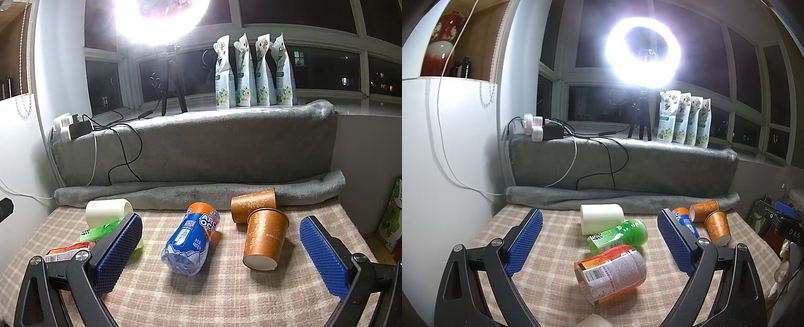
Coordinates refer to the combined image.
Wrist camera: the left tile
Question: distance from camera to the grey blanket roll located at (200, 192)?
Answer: roughly 42.0 cm

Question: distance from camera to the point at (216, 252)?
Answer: roughly 30.8 cm

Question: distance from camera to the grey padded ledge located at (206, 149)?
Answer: roughly 42.5 cm

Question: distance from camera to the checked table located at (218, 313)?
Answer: roughly 19.7 cm

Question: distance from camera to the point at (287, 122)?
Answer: roughly 37.2 cm

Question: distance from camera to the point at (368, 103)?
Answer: roughly 88.5 cm

